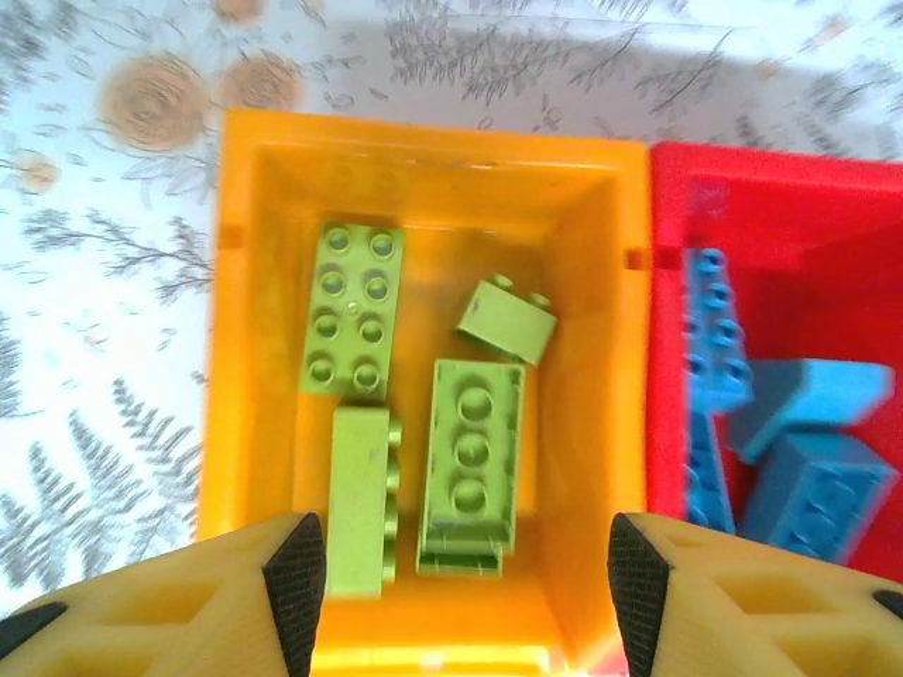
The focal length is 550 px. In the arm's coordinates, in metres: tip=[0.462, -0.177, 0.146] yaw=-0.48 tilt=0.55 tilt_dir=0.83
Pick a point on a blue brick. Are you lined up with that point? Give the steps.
Blue brick: pixel (823, 485)
Spot straight below the gripper: (422, 461)
Offset right in the picture ≈ 0.144 m
Offset up in the picture ≈ -0.013 m
Picture right, in the arm's axes = (cos(yaw), sin(yaw)) = (cos(-0.48), sin(-0.48)) = (0.887, -0.462)
Picture up, in the arm's axes = (-sin(yaw), cos(yaw)) = (0.462, 0.887)
Move = offset right * picture right + offset up * picture up = 0.144 * (0.887, -0.462) + (-0.013) * (0.462, 0.887) = (0.122, -0.078) m
Target = tip + move = (0.462, -0.177) + (0.122, -0.078) = (0.584, -0.255) m
Length of the move = sqrt(0.122^2 + (-0.078)^2) = 0.145 m
Lined up (within 0.02 m)? 0.145 >= 0.02, so no
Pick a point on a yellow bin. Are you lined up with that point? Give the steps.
Yellow bin: pixel (546, 212)
Spot straight below the gripper: (422, 461)
Offset right in the picture ≈ 0.046 m
Offset up in the picture ≈ 0.087 m
Picture right, in the arm's axes = (cos(yaw), sin(yaw)) = (cos(-0.48), sin(-0.48)) = (0.887, -0.462)
Picture up, in the arm's axes = (-sin(yaw), cos(yaw)) = (0.462, 0.887)
Move = offset right * picture right + offset up * picture up = 0.046 * (0.887, -0.462) + 0.087 * (0.462, 0.887) = (0.081, 0.056) m
Target = tip + move = (0.462, -0.177) + (0.081, 0.056) = (0.543, -0.121) m
Length of the move = sqrt(0.081^2 + 0.056^2) = 0.098 m
Lined up (within 0.02 m)? 0.098 >= 0.02, so no
